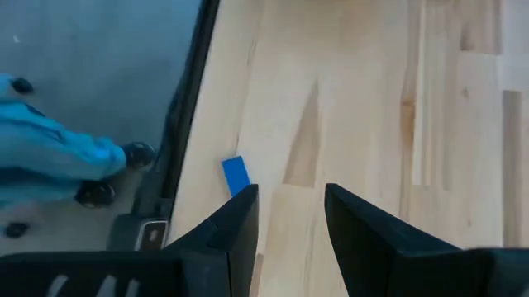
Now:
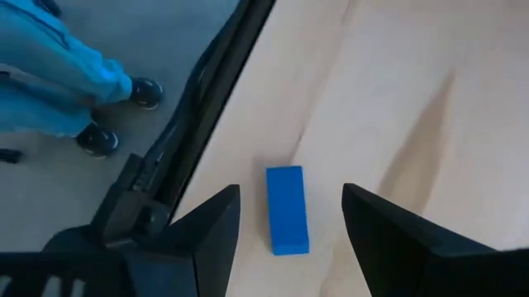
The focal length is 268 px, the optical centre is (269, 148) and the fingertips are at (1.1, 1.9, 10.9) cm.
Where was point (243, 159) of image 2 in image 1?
[207, 161]
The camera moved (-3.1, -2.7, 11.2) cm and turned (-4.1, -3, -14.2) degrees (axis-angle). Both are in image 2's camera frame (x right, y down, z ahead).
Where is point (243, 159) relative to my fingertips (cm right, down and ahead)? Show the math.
Same point in image 1: (207, 161)
Lens distortion: small
Corrected for the turn = (207, 161) rotated by (4.1, 3, 14.2) degrees = (223, 128)
Parallax in y = 128 - 159 = -31 px
Pixels from centre = 128 - 148 = -20 px
Depth = (focal length × move down - pixels from centre × move ahead) / parallax = (268 × (-2.7) - (-20) × 11.2) / (-31) = (-723.6 - (-224)) / (-31) = -499.6 / (-31) = 16.1 cm
Right of the camera = (x - centre x) × depth / focal length = (243 - 269) × 16.1 / 268 = -1.6 cm
Down from the camera = (y - centre y) × depth / focal length = (159 - 148) × 16.1 / 268 = 0.7 cm
From the fingertips = (right, down, depth) - fingertips = (-1.6, 0.7, 16.1) - (1.1, 1.9, 10.9) = (-2.7, -1.2, 5.2) cm
Is that point where the fingertips would close? no
